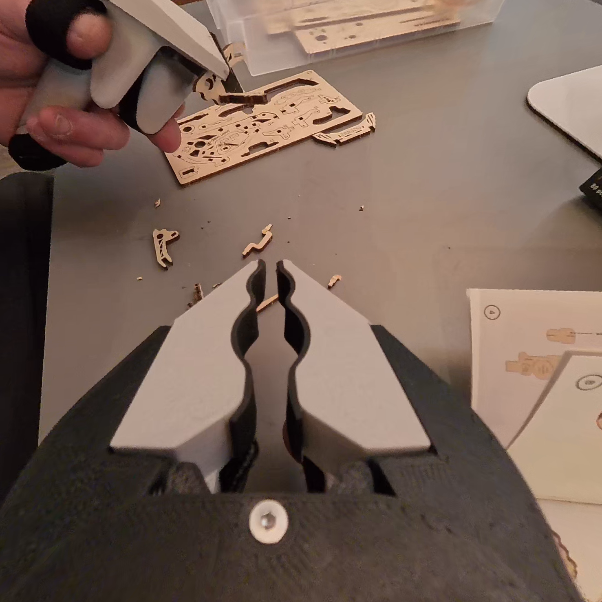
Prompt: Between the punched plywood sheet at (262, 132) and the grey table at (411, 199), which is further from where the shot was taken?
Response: The punched plywood sheet

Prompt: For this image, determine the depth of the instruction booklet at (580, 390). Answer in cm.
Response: 10.2 cm

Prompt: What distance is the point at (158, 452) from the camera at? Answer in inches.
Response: 2.4 in

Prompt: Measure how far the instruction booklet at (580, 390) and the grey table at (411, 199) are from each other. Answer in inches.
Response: 6.6 in

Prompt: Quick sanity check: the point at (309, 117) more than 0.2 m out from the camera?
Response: Yes

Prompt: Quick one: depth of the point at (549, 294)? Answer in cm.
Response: 15.1 cm

